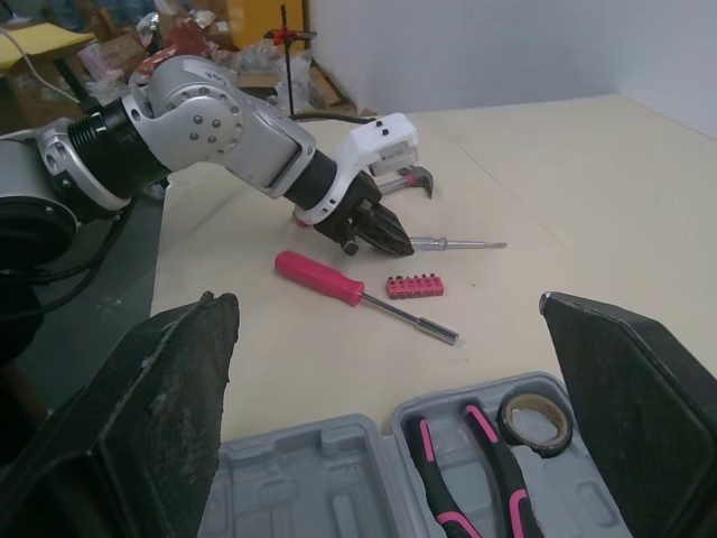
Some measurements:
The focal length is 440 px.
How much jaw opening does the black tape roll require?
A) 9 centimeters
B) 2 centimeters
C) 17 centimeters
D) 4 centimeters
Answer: D
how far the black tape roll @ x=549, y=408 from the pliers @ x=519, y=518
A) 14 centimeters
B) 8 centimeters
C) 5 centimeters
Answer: B
